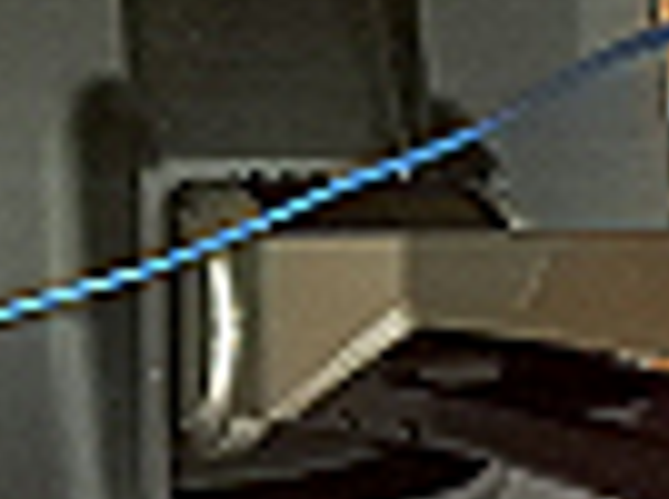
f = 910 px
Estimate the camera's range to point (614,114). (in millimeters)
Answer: 628 mm
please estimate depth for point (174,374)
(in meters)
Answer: 0.398 m
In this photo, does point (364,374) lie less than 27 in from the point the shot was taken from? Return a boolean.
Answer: True
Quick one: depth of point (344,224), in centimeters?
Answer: 41.4 cm
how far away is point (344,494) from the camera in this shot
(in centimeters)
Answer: 48.4 cm
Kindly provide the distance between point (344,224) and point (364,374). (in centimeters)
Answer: 9.8 cm
